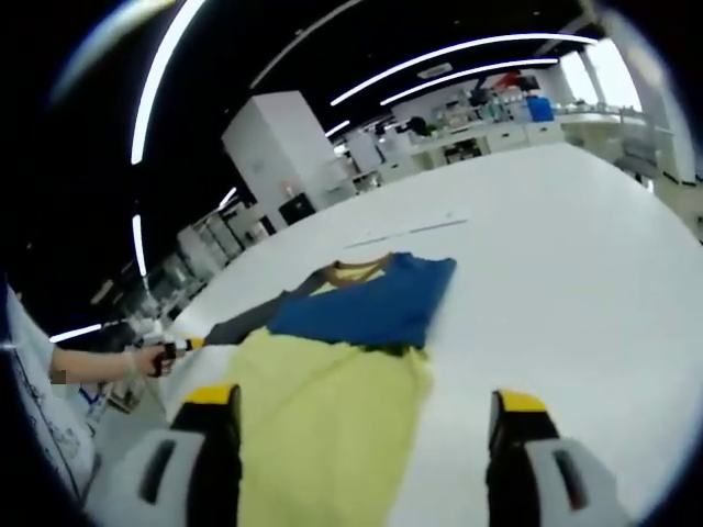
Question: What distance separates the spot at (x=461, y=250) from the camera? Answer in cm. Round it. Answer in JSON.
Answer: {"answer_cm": 32}

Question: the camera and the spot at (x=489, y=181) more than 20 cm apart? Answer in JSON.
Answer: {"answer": true}

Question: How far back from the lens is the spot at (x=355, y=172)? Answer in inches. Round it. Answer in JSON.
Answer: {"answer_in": 97}

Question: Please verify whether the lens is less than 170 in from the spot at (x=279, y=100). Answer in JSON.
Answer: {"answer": true}

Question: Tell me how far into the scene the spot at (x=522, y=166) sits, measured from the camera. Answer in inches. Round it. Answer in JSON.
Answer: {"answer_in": 19}

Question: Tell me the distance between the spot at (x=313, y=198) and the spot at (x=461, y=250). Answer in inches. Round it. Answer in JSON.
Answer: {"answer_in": 102}

